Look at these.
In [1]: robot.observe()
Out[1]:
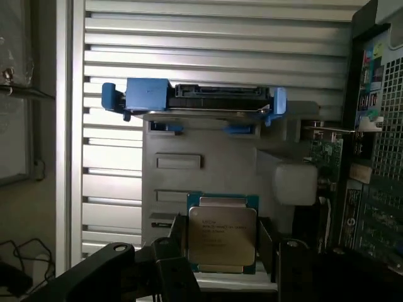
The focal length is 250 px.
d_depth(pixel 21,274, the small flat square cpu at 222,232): 109 centimetres.
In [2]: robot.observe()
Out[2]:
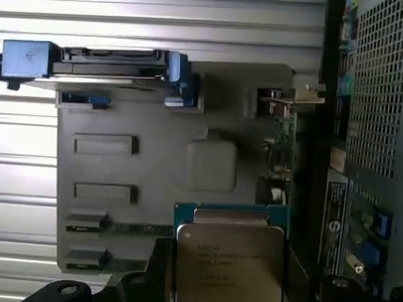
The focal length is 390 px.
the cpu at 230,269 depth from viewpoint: 14 centimetres.
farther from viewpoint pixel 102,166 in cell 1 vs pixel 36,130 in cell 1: Pixel 36,130 in cell 1.
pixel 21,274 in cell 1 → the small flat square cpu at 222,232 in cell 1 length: 153 centimetres.
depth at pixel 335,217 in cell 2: 35 centimetres.
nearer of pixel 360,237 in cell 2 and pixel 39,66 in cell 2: Pixel 39,66 in cell 2.
